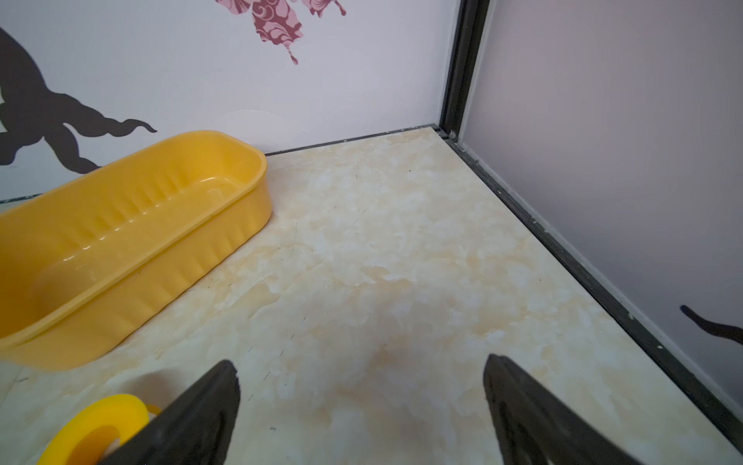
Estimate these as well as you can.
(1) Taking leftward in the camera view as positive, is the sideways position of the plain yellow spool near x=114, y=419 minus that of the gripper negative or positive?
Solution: Positive
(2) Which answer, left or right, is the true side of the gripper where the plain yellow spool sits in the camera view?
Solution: Left
